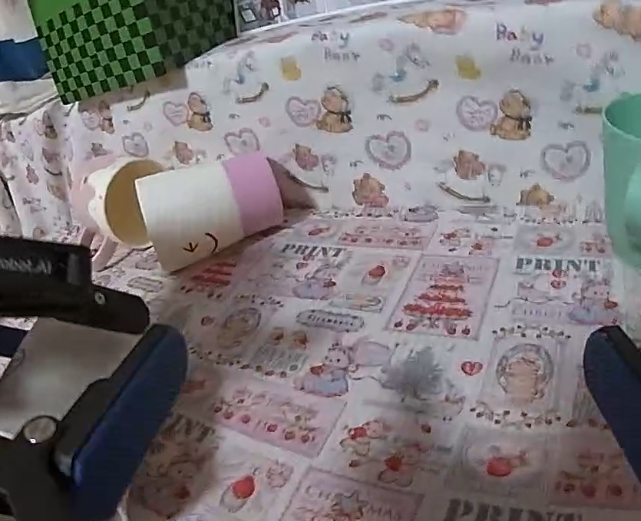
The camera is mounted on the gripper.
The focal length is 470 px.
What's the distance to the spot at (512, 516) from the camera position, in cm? Around 15.1 cm.
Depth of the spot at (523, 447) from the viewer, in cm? Around 17.4 cm.
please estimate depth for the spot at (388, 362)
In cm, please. Around 24.0 cm.
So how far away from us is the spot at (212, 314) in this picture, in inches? Around 12.4 in.
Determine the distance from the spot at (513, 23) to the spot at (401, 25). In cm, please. Around 7.4 cm.
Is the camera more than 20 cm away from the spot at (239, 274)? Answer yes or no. Yes.
